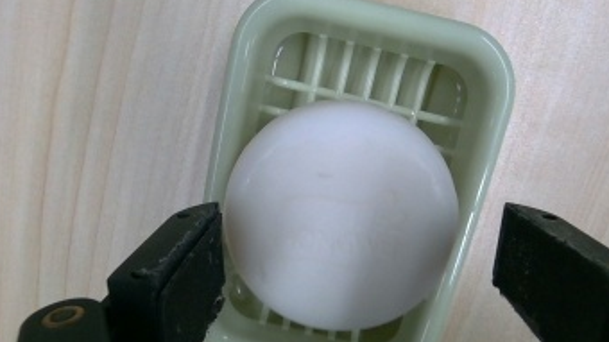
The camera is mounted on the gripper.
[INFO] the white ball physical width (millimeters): 62
